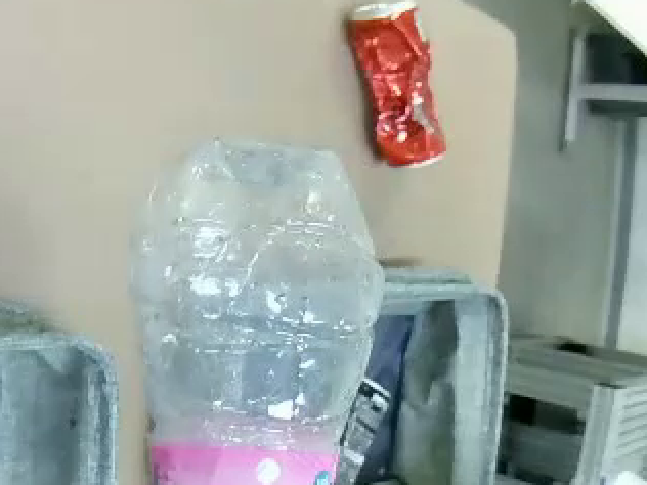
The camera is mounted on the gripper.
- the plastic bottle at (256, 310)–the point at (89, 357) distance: 26.8 centimeters
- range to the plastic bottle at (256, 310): 11.0 centimeters
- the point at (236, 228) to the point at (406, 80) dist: 47.5 centimeters
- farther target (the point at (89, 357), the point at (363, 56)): the point at (363, 56)
